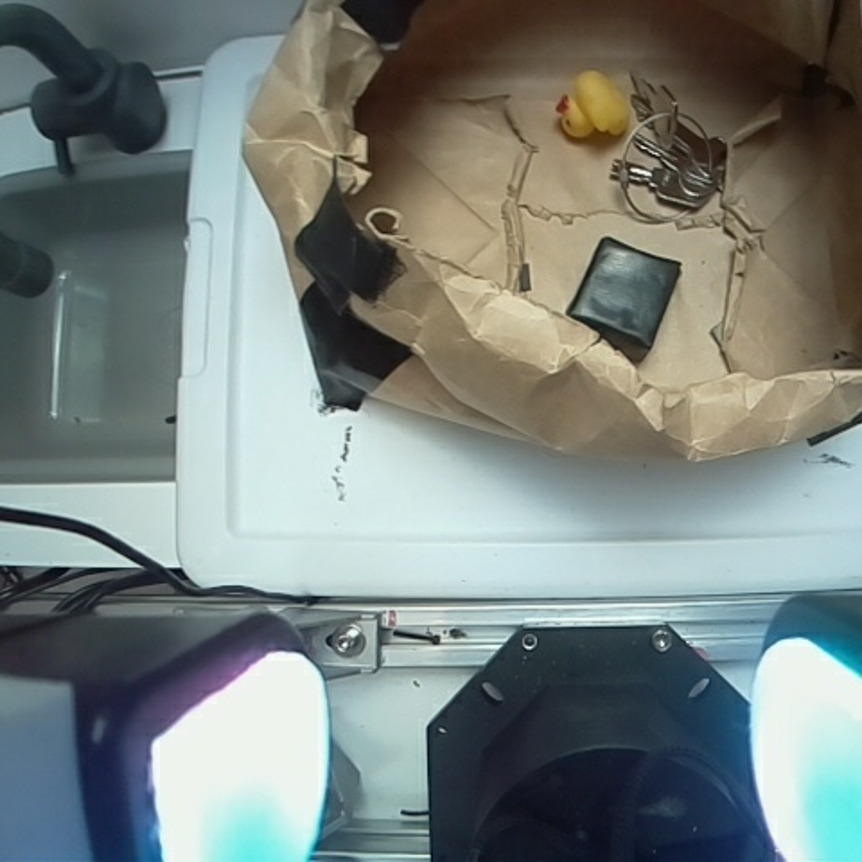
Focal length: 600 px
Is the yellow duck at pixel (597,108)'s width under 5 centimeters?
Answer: yep
